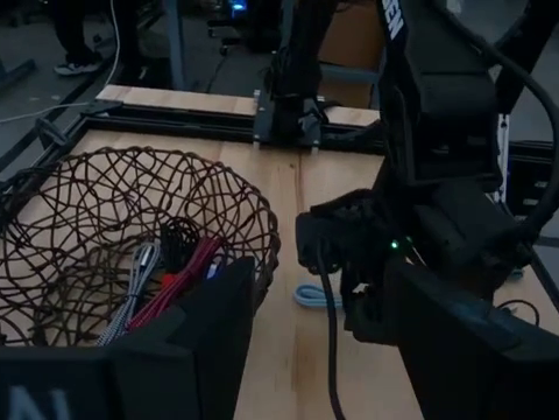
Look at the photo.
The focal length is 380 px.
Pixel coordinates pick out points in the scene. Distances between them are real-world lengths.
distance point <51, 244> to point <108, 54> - 305 centimeters
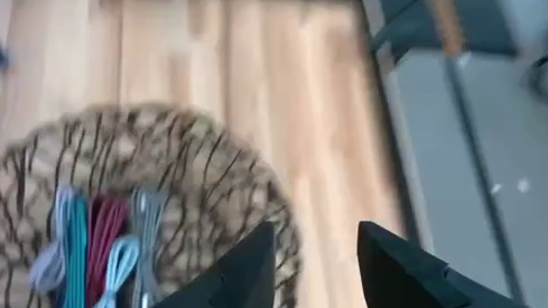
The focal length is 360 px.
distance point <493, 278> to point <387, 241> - 179 centimeters
